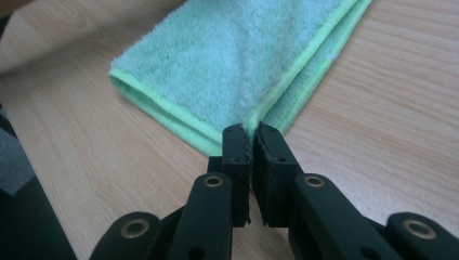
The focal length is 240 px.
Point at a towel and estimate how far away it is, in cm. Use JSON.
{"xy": [226, 66], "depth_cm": 15.0}
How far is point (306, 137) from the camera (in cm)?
11.7
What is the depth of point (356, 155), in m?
0.11
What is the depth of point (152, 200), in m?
0.12
